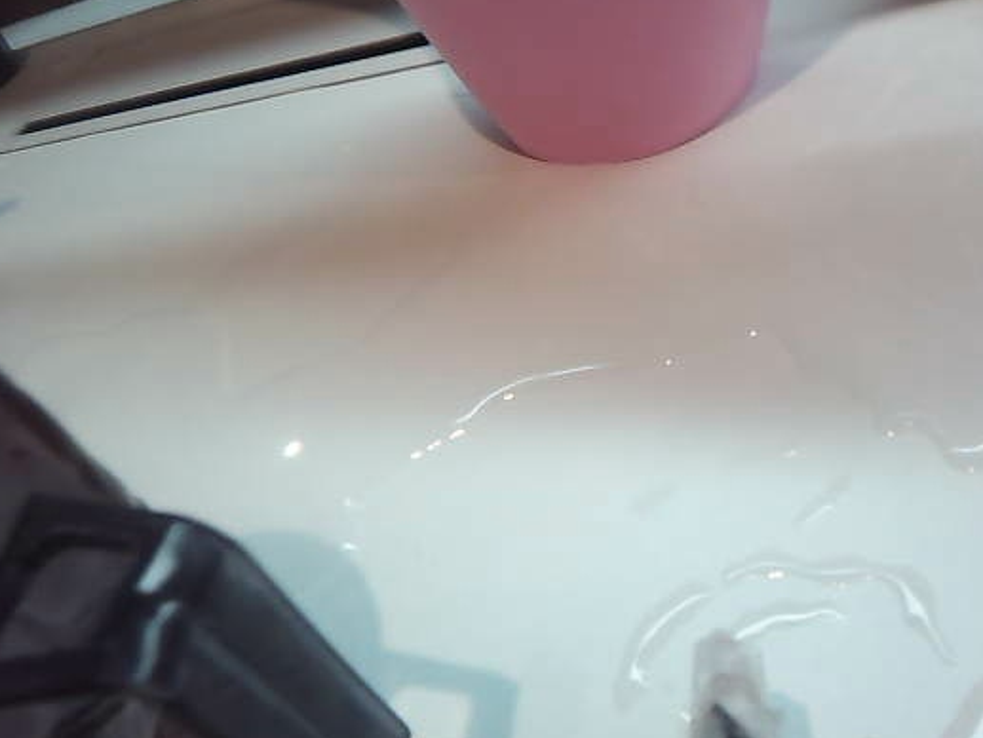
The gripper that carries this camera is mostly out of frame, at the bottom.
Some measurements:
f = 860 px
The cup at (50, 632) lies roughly 4.0 centimetres from the fingertips.
